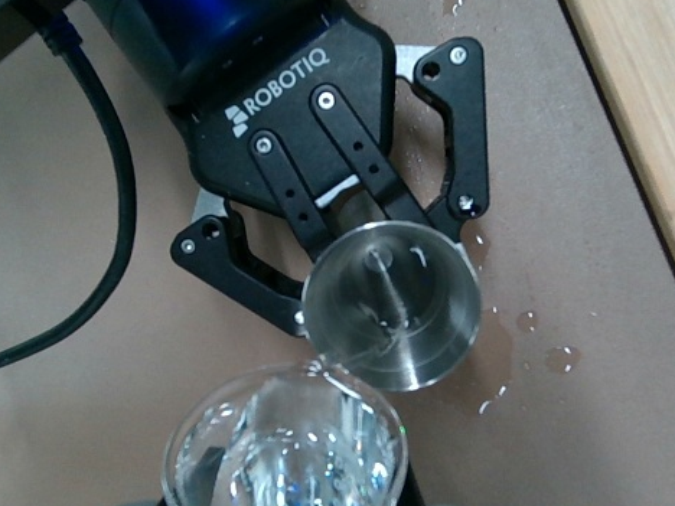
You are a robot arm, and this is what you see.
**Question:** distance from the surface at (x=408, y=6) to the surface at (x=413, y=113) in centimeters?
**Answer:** 4.9

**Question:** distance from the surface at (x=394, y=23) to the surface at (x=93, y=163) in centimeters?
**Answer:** 18.3

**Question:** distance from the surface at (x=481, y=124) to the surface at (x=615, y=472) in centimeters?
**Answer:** 16.8

